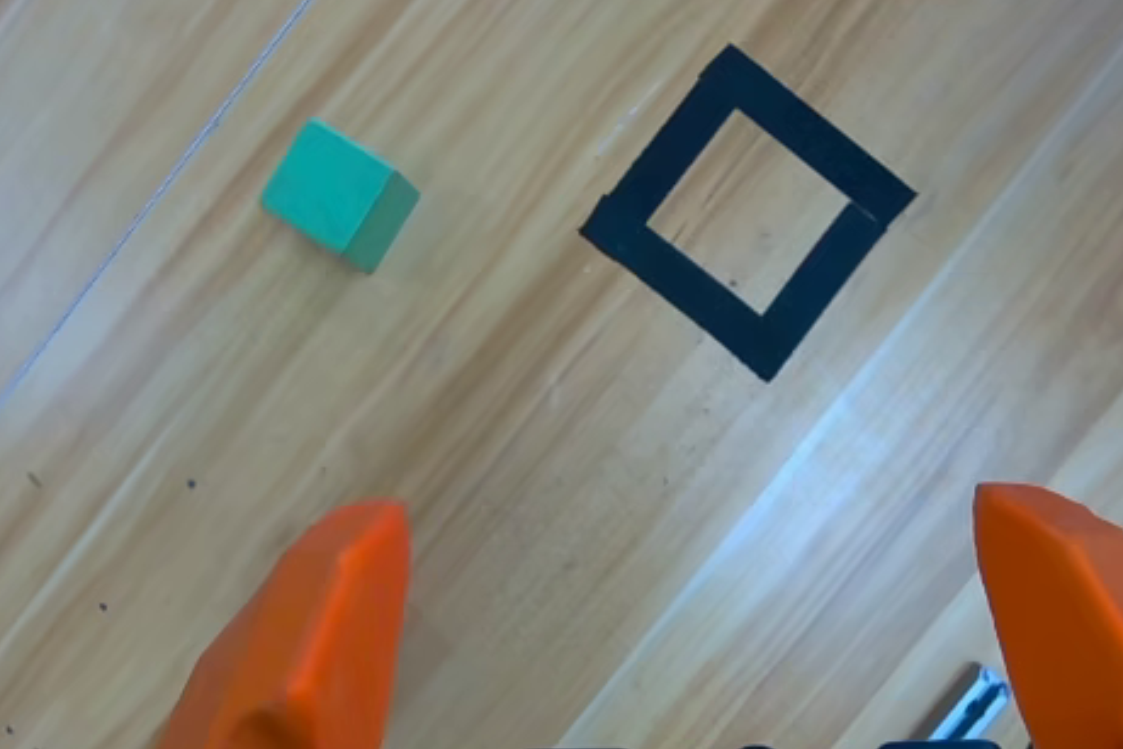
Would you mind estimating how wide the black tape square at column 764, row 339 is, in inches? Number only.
4.0
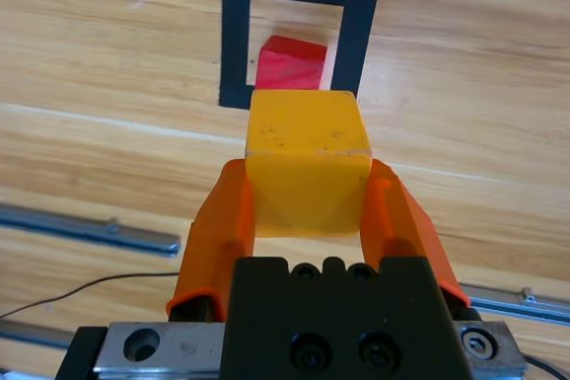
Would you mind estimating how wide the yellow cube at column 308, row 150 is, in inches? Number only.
1.6
